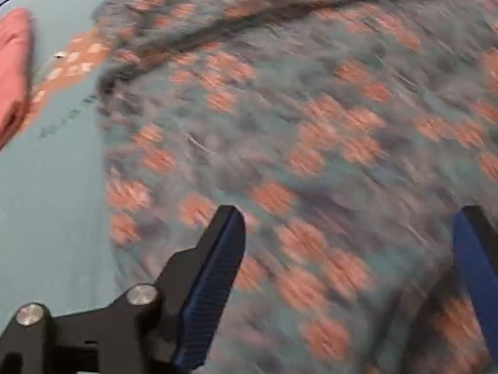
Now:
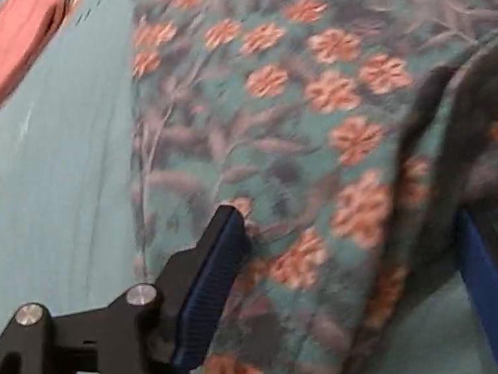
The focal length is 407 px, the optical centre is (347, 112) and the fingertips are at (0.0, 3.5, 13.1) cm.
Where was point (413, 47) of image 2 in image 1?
[373, 245]
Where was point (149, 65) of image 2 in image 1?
[126, 232]
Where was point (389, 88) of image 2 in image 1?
[351, 291]
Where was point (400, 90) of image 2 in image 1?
[362, 293]
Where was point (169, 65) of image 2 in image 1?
[147, 238]
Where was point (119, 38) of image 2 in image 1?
[90, 182]
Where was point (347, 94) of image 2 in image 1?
[316, 294]
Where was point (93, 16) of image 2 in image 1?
[59, 136]
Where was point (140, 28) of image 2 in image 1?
[112, 181]
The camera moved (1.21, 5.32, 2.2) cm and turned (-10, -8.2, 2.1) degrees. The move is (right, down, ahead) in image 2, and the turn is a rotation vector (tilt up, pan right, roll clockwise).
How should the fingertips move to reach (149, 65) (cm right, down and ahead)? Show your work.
In image 1: (126, 232)
Lens distortion: too large to triangulate
Depth by eye ≈ 18.0 cm
Right of the camera ≈ -9.6 cm
Down from the camera ≈ -2.3 cm
Offset = (right, down, depth) - fingertips = (-9.6, -2.3, 18.0) - (0.0, 3.5, 13.1) = (-9.6, -5.8, 4.9) cm
Between the fingers? no
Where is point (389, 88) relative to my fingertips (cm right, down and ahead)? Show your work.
In image 1: (351, 291)
Lens distortion: too large to triangulate
Depth by eye ≈ 13.8 cm
Right of the camera = (x - centre x) · depth / focal length = (389 - 347) · 13.8 / 407 = 1.4 cm
Down from the camera = (y - centre y) · depth / focal length = (88 - 112) · 13.8 / 407 = -0.8 cm
Offset = (right, down, depth) - fingertips = (1.4, -0.8, 13.8) - (0.0, 3.5, 13.1) = (1.4, -4.3, 0.7) cm
Between the fingers? no
